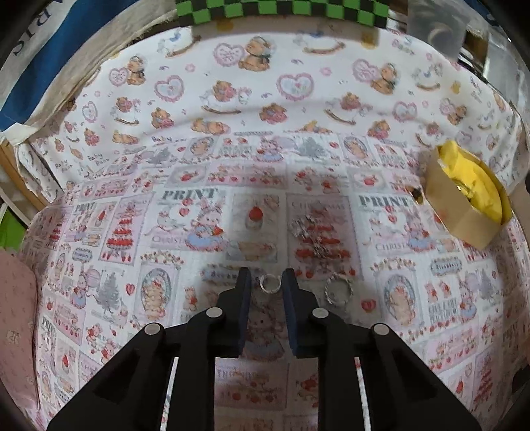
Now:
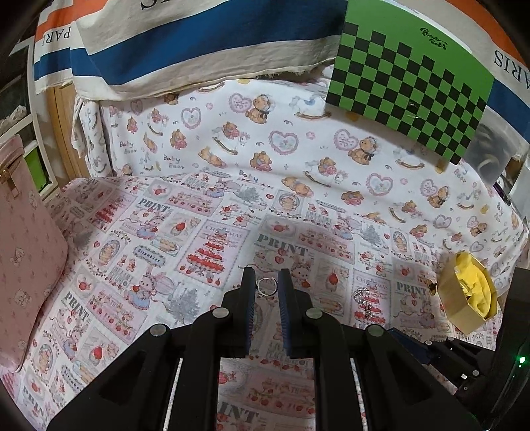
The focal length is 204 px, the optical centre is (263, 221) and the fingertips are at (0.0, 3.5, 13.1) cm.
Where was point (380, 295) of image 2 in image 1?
[334, 219]
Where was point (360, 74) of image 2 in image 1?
out of view
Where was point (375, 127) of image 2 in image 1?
[256, 25]
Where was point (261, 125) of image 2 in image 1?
[143, 84]
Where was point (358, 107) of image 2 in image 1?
[216, 13]
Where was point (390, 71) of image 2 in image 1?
out of view
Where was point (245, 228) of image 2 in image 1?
[151, 191]
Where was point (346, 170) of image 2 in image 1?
[246, 85]
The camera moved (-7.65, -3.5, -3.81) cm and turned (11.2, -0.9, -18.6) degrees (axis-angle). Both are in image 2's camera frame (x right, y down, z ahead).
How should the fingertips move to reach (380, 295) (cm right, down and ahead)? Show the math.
Match in image 1: (334, 219)
Lens distortion: too large to triangulate
Depth by eye ~ 18.5 cm
Right of the camera ~ 12.7 cm
Down from the camera ~ 8.1 cm
Offset = (right, down, depth) - fingertips = (12.7, 8.1, 18.5) - (0.0, 3.5, 13.1) = (12.7, 4.6, 5.4) cm
Between the fingers? no
